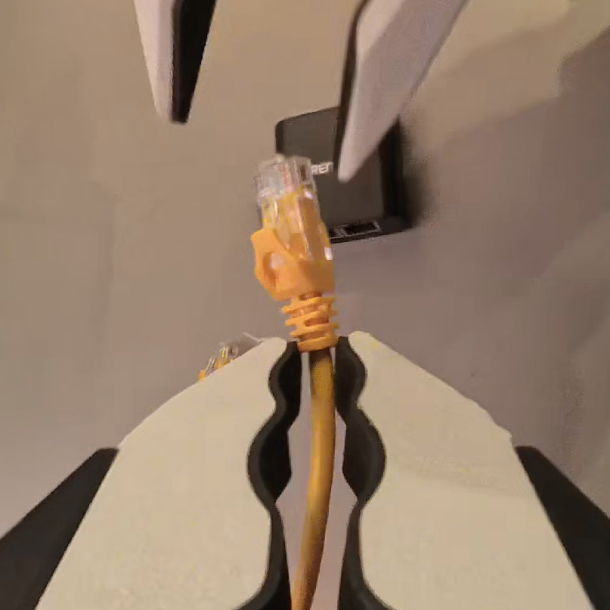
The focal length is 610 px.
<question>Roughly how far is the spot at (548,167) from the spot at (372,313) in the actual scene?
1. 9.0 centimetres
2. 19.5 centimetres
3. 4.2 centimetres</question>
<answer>1</answer>
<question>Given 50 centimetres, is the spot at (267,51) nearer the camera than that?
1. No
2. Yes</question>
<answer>2</answer>
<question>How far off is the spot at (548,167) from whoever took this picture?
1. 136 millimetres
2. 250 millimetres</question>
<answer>2</answer>
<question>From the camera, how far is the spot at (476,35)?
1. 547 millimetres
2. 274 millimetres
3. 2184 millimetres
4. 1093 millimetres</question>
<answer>2</answer>
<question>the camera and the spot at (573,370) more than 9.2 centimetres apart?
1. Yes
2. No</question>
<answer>1</answer>
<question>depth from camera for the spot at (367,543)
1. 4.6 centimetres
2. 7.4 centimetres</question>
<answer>2</answer>
